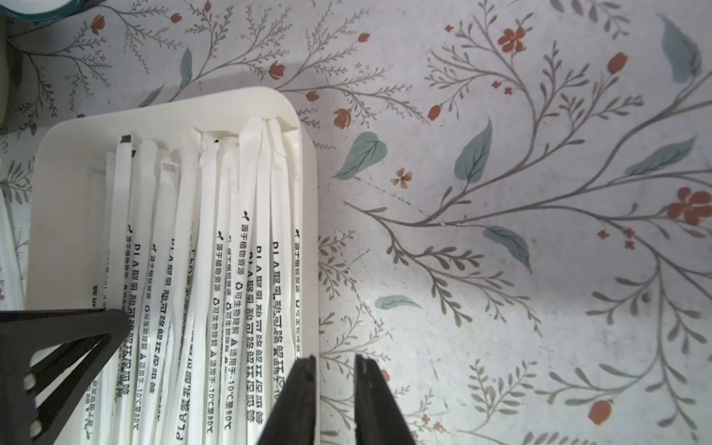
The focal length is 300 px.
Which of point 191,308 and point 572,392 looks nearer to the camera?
point 572,392

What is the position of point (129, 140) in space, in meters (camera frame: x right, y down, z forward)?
(-0.158, -0.054, 0.197)

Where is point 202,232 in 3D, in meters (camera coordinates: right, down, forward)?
(-0.098, 0.006, 0.185)

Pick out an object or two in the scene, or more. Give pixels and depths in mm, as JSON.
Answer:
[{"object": "table", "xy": [561, 174], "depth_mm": 157}]

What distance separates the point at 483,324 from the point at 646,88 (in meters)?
0.129

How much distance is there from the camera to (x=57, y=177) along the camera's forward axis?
19.1 cm

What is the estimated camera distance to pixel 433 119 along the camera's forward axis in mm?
170

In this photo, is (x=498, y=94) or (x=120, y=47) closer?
(x=498, y=94)

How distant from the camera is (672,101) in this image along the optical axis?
148 millimetres

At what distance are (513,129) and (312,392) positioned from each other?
0.150 metres

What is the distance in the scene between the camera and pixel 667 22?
0.491 ft

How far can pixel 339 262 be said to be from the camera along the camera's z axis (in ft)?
0.589

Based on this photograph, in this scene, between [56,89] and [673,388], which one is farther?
[56,89]

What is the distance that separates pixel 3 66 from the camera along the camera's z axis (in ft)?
0.715

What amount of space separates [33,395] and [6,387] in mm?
18

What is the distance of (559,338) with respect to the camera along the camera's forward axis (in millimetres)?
155

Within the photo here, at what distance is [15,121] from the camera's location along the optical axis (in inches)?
9.61

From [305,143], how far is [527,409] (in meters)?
0.167
